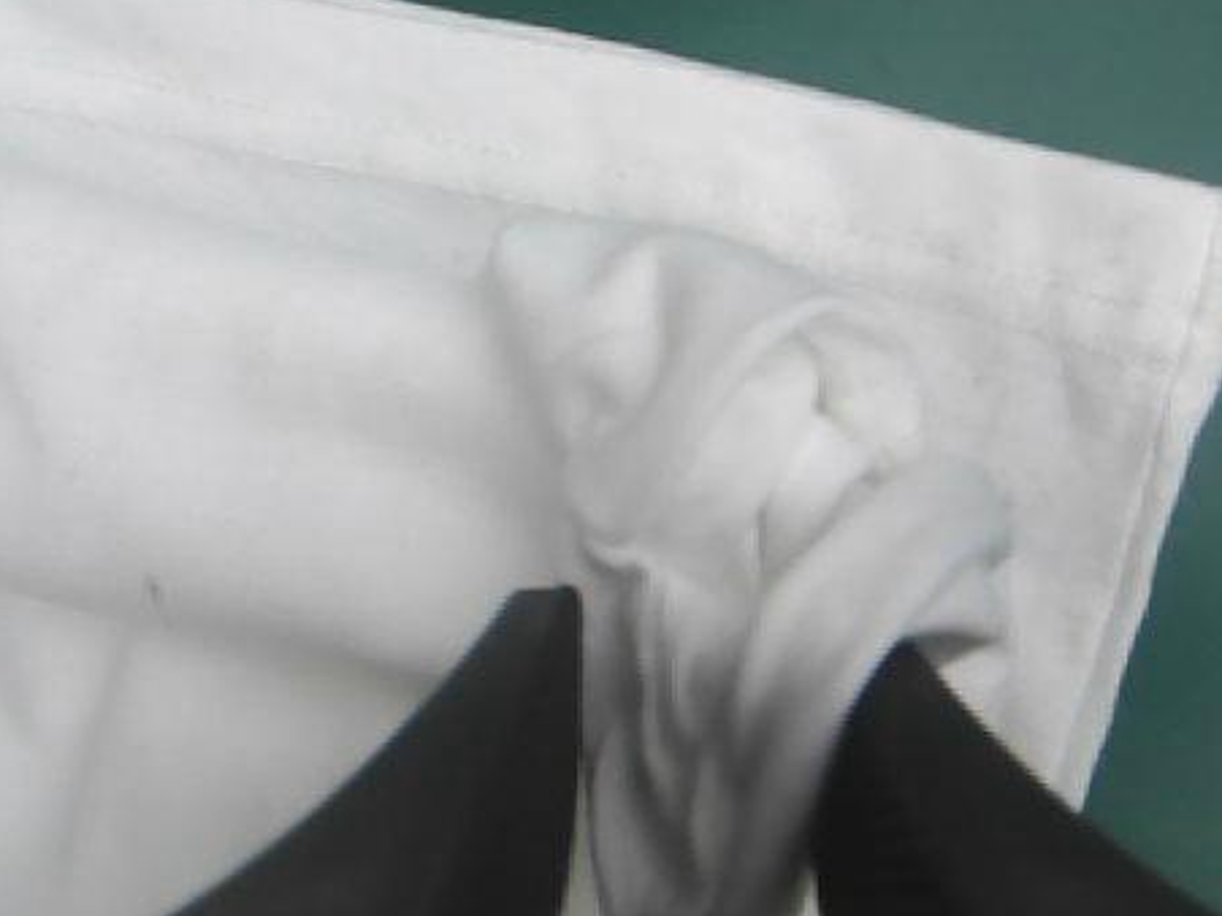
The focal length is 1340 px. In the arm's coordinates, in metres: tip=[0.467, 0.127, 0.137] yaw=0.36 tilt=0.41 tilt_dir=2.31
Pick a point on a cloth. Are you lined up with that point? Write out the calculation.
Cloth: at (196, 451)
Where the gripper would land: (692, 687)
Offset right in the image ≈ -0.073 m
Offset up in the image ≈ 0.017 m
Image right, in the arm's axes = (cos(yaw), sin(yaw)) = (cos(0.36), sin(0.36)) = (0.936, 0.352)
Image up, in the arm's axes = (-sin(yaw), cos(yaw)) = (-0.352, 0.936)
Move = offset right * image right + offset up * image up = -0.073 * (0.936, 0.352) + 0.017 * (-0.352, 0.936) = (-0.074, -0.010) m
Target = tip + move = (0.467, 0.127) + (-0.074, -0.010) = (0.393, 0.117) m
Distance to move = sqrt((-0.074)^2 + (-0.010)^2) = 0.075 m
Lined up (within 0.02 m)? 0.075 >= 0.02, so no
